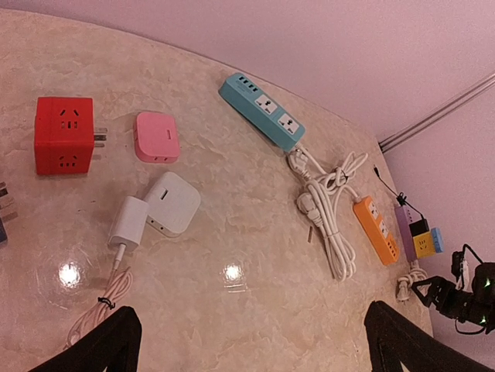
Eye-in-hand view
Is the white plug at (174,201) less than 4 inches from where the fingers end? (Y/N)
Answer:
N.
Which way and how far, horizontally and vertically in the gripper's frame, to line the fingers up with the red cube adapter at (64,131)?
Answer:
16.6 centimetres left, then 4.2 centimetres up.
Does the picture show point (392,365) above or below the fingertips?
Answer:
Below.
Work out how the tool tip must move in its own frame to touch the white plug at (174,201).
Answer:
8.3 centimetres left, then 5.8 centimetres down, then 19.8 centimetres forward.
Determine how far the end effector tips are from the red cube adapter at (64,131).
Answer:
Approx. 22.4 centimetres.
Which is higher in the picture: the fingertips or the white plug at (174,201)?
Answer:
The white plug at (174,201).
